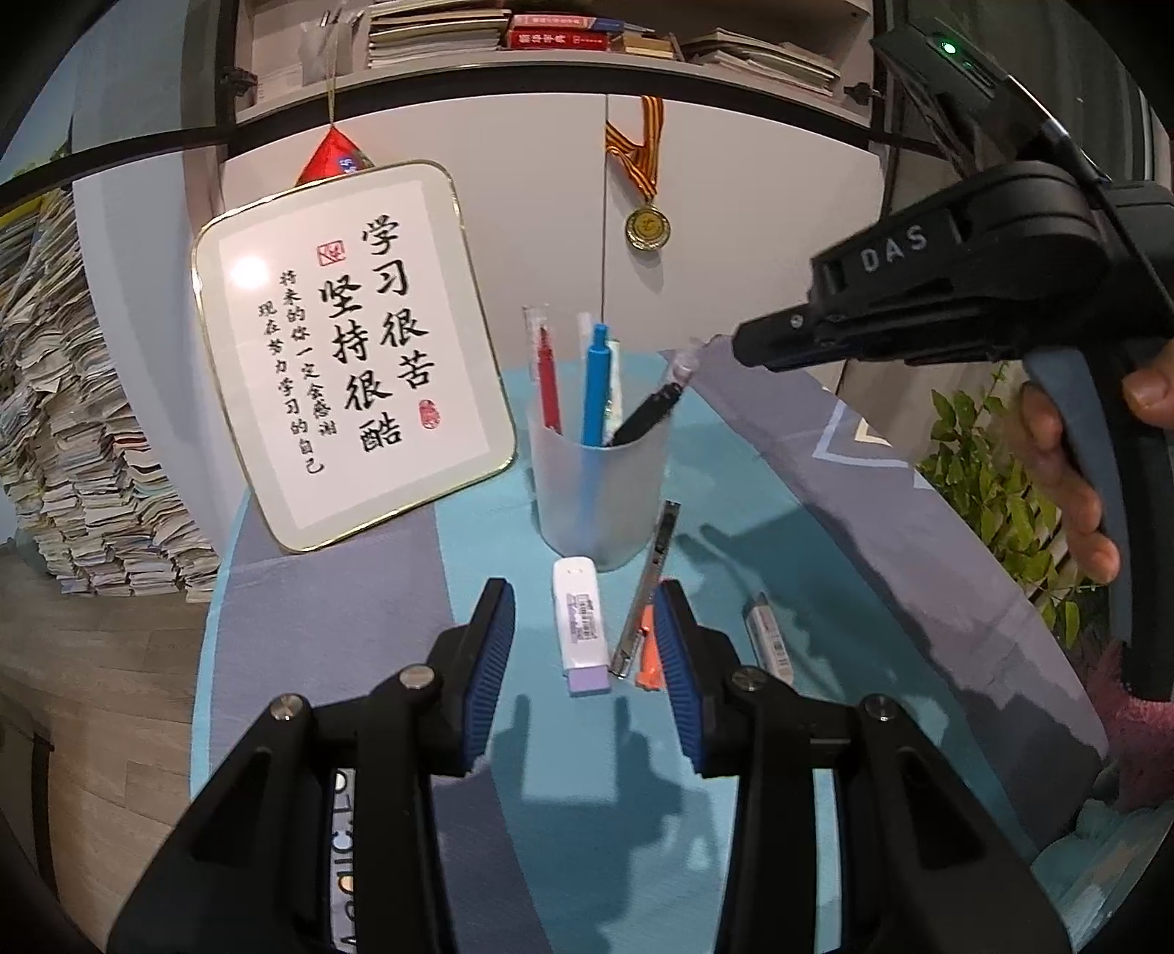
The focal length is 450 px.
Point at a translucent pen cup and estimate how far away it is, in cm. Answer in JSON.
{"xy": [601, 498], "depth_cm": 22.8}
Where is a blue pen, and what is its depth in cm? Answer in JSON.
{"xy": [596, 385], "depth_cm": 19.1}
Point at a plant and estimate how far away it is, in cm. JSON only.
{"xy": [968, 468], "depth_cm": 44.9}
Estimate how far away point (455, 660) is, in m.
0.084
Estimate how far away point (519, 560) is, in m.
0.272
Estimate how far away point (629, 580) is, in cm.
26.3
